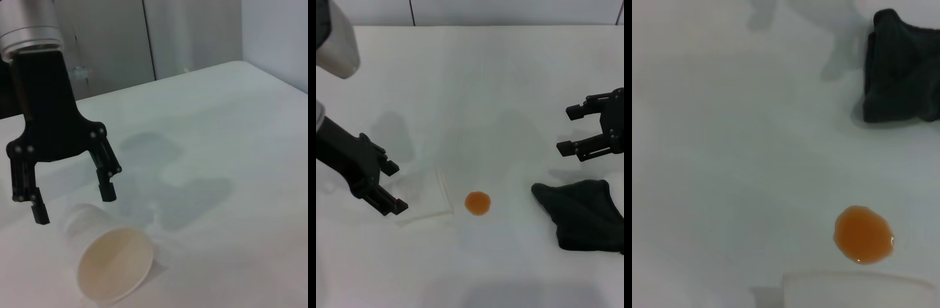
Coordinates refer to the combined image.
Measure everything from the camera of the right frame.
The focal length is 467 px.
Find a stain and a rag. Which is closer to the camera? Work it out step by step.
Stain: pixel (864, 235), depth ≈ 28.5 cm
Rag: pixel (932, 75), depth ≈ 32.8 cm
Comparison: 28.5 < 32.8
Closer: stain
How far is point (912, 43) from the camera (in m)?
0.347
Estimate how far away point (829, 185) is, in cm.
29.6
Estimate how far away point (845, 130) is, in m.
0.319
